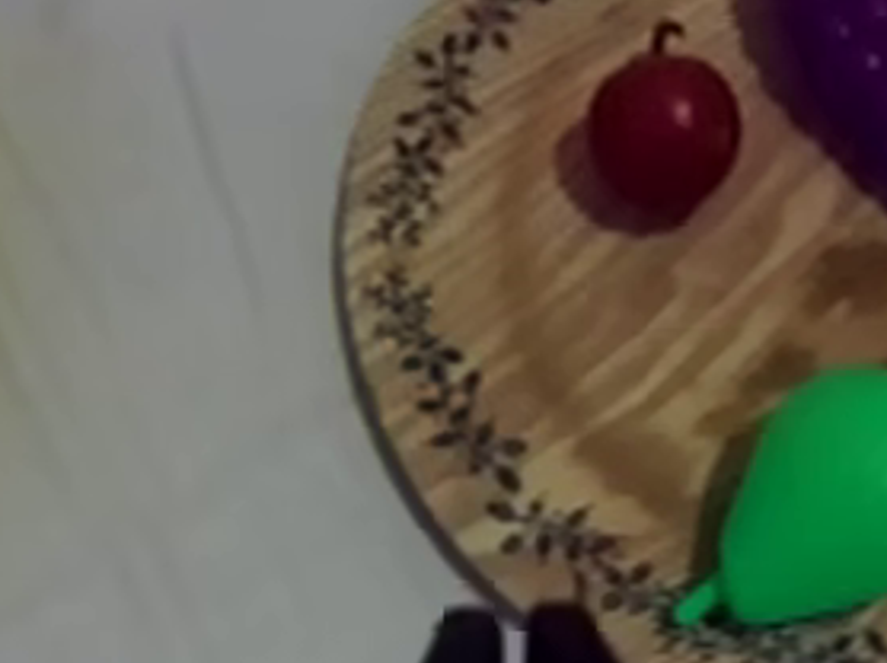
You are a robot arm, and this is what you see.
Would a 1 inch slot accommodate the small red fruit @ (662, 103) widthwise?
no
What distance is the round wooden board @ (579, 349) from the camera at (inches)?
16.1 inches
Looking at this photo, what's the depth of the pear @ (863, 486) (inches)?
13.2 inches
